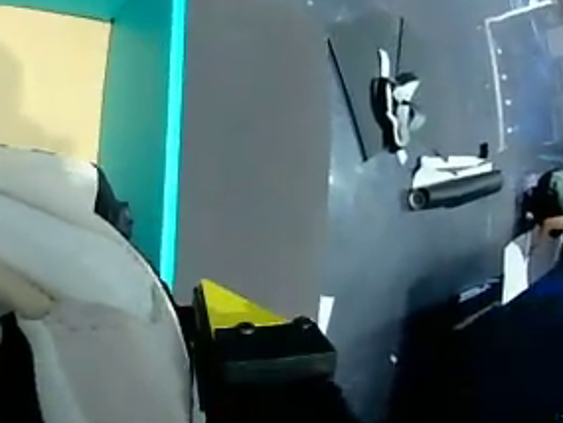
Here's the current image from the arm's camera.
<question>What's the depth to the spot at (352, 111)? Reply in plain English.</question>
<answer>Around 162.8 cm.</answer>
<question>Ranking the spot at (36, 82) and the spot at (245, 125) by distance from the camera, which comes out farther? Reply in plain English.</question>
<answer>The spot at (245, 125) is more distant.</answer>
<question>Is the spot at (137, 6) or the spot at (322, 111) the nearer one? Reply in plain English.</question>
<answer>The spot at (137, 6) is closer.</answer>
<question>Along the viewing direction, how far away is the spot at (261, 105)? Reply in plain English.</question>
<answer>43.8 cm.</answer>
